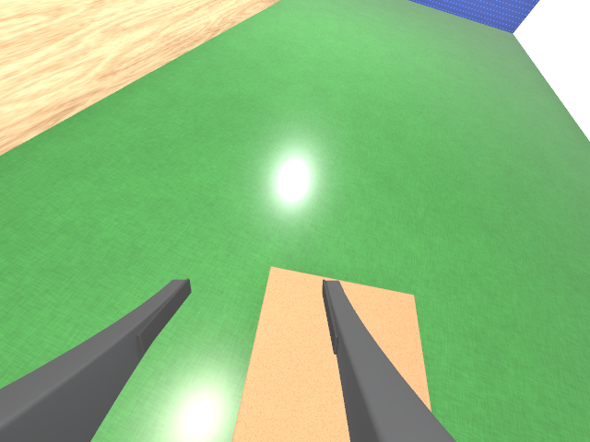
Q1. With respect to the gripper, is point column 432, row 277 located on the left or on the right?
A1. My answer: right.

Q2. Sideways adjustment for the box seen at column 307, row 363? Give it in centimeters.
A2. 2.9 centimeters right, more or less.

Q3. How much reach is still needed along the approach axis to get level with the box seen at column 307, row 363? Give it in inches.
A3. Roughly 2.5 inches ahead of the tips.

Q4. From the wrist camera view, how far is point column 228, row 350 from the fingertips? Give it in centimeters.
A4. 16.6 centimeters, roughly.

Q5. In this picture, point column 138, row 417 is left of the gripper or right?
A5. I'd say left.

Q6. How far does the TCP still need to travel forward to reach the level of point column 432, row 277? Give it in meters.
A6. Approx. 0.178 meters.

